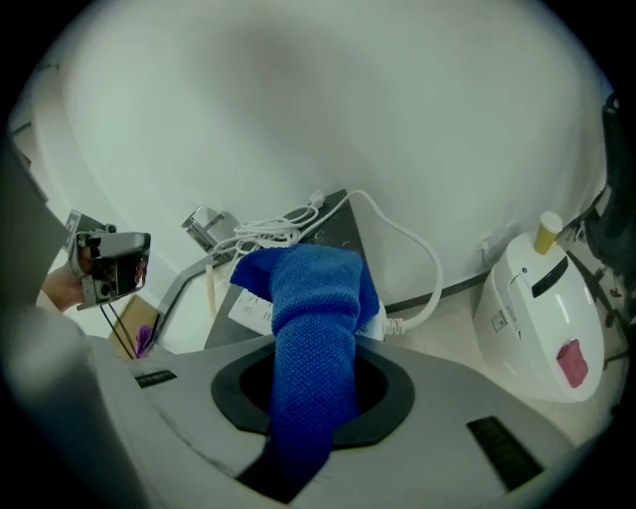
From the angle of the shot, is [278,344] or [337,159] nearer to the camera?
[278,344]

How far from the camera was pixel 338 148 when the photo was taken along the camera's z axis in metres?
0.349

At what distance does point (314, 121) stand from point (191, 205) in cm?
51.8

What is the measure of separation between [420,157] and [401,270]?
0.476 meters

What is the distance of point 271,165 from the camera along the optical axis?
1.254 ft

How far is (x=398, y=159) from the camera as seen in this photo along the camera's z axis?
0.354m

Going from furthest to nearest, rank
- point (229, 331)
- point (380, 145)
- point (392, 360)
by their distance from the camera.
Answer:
point (380, 145), point (229, 331), point (392, 360)

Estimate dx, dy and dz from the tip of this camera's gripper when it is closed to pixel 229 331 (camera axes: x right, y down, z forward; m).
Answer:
(-0.148, 0.081, 0.117)

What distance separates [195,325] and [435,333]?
1.236 meters

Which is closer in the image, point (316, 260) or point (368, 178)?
point (316, 260)

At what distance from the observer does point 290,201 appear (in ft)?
1.471

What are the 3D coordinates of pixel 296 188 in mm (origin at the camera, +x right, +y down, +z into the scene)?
(-63, -196, 422)

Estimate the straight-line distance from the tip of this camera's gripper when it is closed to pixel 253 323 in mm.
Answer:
124

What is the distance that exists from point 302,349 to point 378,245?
0.554 metres

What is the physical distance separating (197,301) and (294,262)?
2.032ft

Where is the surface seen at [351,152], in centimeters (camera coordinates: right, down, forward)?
(8.9, -27.4, 35.4)

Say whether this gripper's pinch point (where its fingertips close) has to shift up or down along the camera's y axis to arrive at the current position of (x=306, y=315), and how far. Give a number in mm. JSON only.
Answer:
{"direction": "up", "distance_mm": 23}

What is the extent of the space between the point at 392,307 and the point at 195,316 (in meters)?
1.018

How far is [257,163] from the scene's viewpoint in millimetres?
377

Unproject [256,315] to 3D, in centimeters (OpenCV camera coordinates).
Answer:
(-8.5, 8.4, 19.2)

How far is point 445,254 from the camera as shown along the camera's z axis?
0.570 metres

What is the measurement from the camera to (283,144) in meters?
0.346

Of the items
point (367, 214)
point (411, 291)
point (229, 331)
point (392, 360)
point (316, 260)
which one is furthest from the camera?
point (411, 291)

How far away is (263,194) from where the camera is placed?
0.436 metres

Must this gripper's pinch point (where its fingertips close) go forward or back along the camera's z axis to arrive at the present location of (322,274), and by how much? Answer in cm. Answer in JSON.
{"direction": "back", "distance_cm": 2.3}

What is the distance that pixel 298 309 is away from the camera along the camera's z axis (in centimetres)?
7.2

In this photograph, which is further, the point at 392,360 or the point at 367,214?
the point at 367,214
